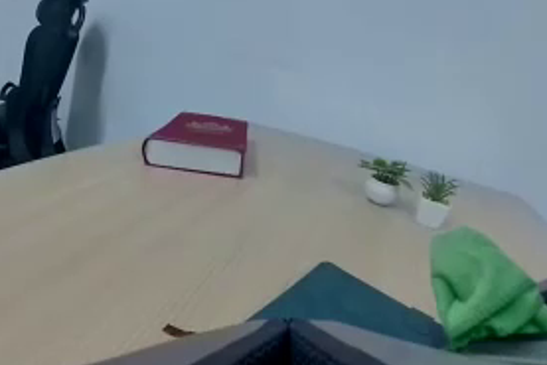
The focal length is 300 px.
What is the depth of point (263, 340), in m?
0.090
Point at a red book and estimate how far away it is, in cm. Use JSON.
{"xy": [196, 143], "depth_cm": 49.9}
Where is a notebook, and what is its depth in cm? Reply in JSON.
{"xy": [328, 298], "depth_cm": 24.8}
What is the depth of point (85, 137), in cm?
138.9
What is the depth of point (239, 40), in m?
1.024
